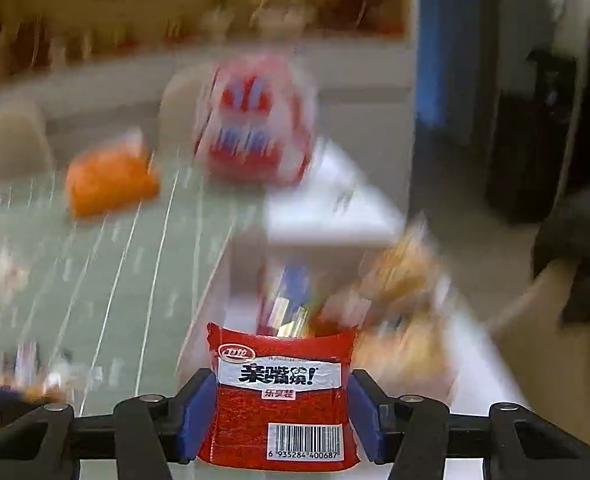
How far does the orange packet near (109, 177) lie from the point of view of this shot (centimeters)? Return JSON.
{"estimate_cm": 63.8}
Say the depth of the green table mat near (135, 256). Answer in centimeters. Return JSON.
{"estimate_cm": 53.9}
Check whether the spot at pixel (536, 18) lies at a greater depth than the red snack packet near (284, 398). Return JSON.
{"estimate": true}
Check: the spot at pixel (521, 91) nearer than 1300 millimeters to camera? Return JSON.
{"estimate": false}
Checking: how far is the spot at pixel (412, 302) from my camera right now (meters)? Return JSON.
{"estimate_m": 0.363}
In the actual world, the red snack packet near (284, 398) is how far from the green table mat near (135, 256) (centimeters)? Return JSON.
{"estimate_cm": 46.7}
